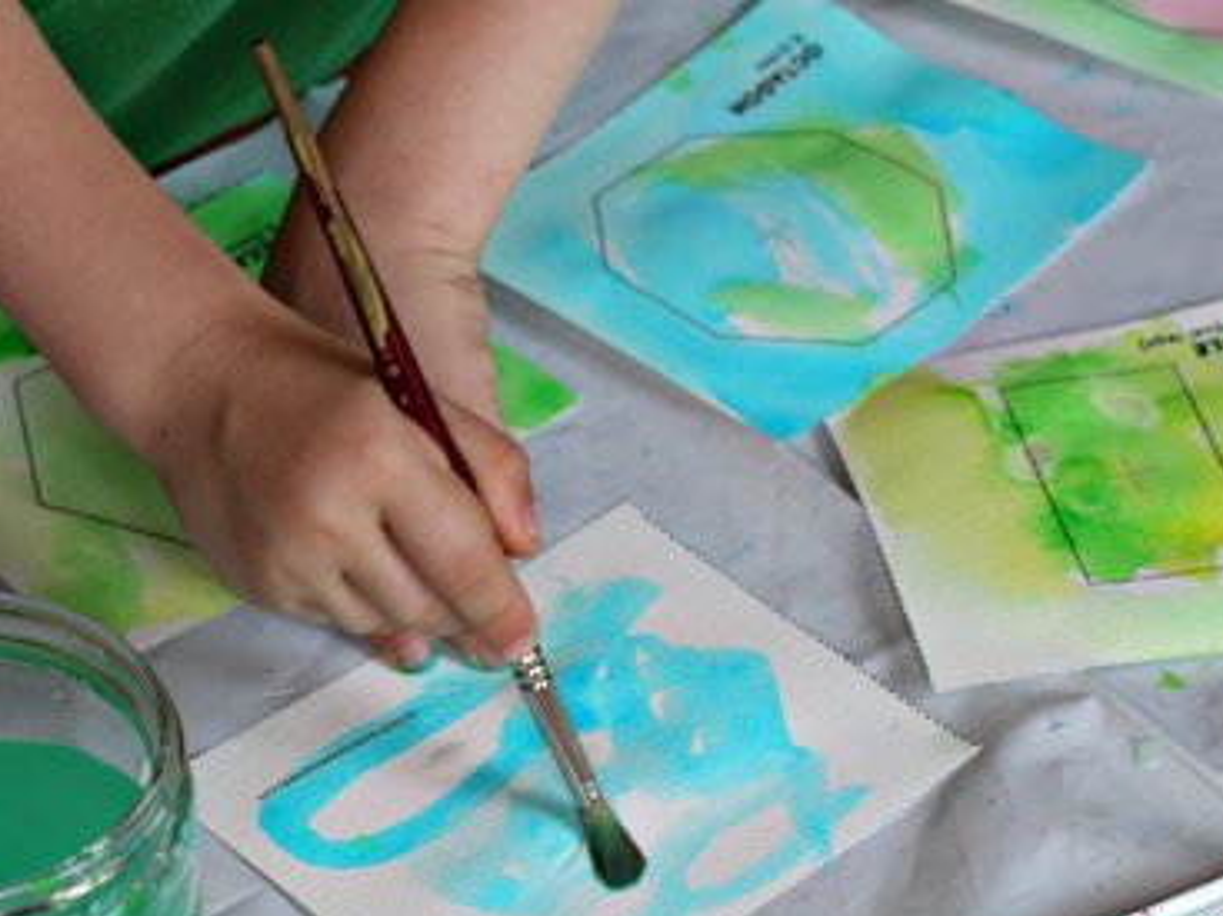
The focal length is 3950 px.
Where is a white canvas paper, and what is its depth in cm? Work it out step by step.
Position in the image: (504, 824)
Opposite edges: (264, 871), (904, 704)
Apparent size = sqrt((904 - 264)^2 + (871 - 704)^2) = 661 px
Actual size ≈ 12.1 cm
Depth = focal length * actual size / apparent size = 3950 * 12.1 / 661 = 72.3 cm
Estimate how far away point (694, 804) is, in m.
0.717
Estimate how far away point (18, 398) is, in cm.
80.3
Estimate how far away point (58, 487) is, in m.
0.785
